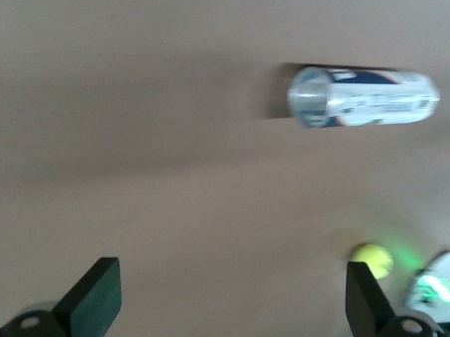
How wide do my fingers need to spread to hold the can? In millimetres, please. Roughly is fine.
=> 70
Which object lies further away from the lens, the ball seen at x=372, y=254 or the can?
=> ball
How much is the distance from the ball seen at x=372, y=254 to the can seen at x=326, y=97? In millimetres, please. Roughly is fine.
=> 440
